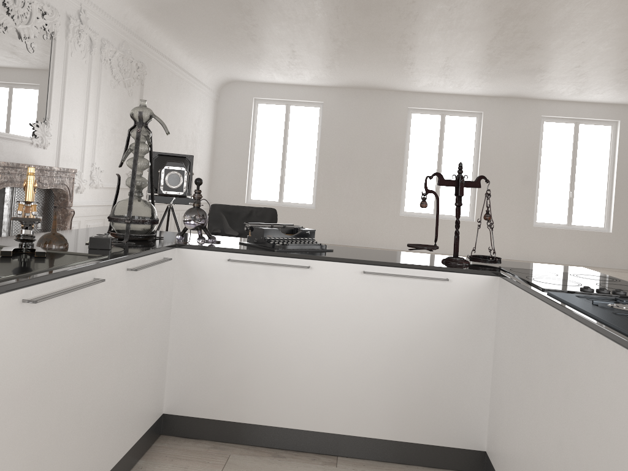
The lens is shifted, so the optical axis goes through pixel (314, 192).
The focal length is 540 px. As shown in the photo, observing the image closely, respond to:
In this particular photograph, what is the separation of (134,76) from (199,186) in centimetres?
669

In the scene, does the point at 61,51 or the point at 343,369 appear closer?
the point at 343,369

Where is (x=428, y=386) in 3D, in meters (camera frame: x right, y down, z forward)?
(0.50, 0.86, 2.39)

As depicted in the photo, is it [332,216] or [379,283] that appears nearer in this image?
[379,283]

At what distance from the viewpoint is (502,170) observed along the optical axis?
12.9m

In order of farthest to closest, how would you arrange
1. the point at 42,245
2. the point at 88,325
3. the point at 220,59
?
1. the point at 220,59
2. the point at 42,245
3. the point at 88,325

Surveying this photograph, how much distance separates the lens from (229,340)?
2.47m

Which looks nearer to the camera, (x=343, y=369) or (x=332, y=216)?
(x=343, y=369)

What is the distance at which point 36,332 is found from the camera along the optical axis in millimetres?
1442

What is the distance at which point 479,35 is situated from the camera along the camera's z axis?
27.6 feet

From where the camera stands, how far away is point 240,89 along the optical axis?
13460mm

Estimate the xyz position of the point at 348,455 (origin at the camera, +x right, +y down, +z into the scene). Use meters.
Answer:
(0.15, 1.18, 2.42)

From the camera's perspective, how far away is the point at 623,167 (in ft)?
41.4

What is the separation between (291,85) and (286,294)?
37.2 ft

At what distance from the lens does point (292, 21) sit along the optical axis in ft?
27.6

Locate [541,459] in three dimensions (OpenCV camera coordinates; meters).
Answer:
(0.71, 0.84, 1.70)

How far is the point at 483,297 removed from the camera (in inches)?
93.4

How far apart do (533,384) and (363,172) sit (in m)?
11.4

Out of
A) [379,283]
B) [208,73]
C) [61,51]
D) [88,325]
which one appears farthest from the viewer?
[208,73]

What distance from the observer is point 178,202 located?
19.9 feet

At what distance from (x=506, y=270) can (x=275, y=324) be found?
3.47 ft

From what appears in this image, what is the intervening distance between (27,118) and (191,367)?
4701mm

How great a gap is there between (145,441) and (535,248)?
39.5ft
